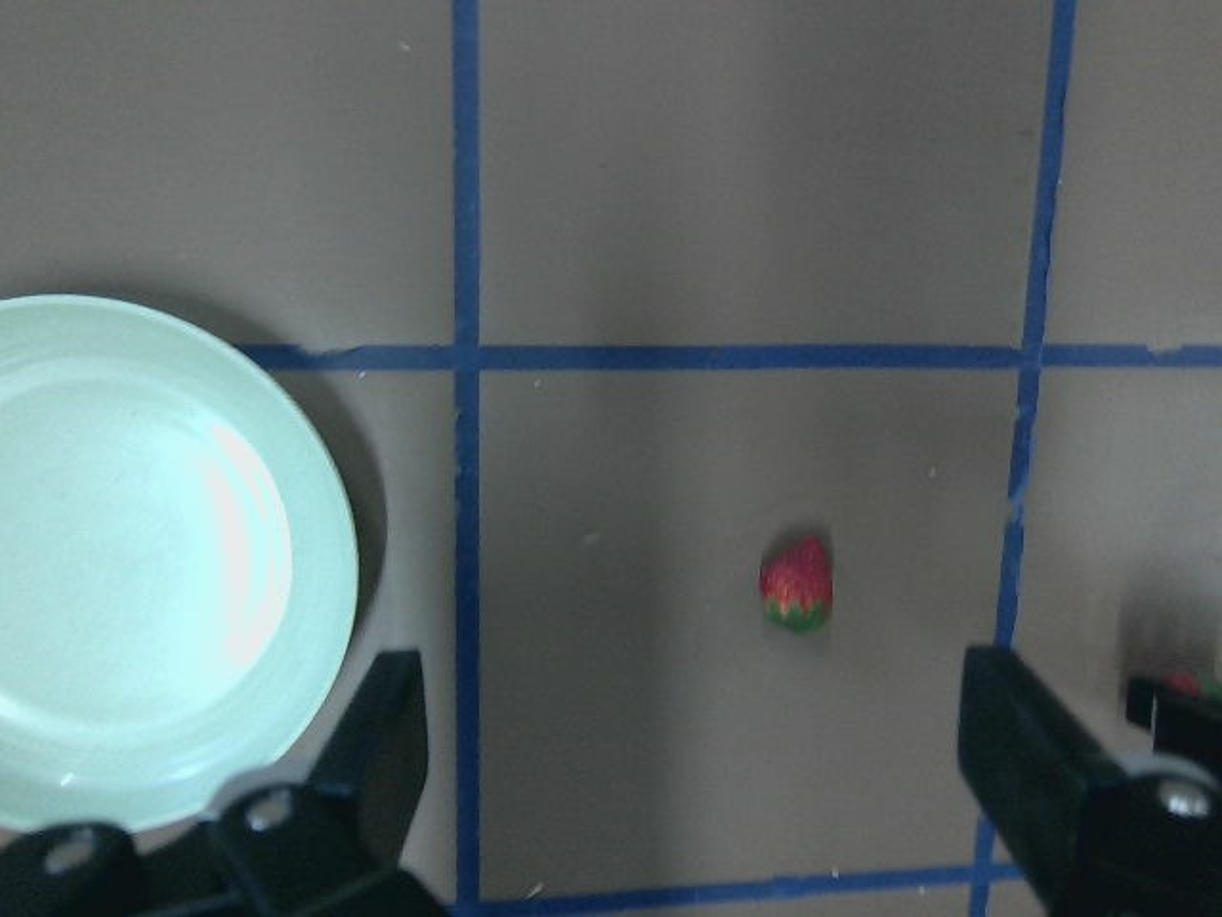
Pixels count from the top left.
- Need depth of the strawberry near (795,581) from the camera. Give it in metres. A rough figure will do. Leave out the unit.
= 0.36
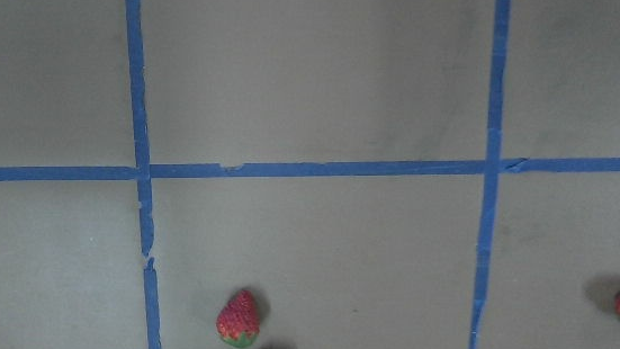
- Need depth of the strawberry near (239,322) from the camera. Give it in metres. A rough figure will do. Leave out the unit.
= 0.36
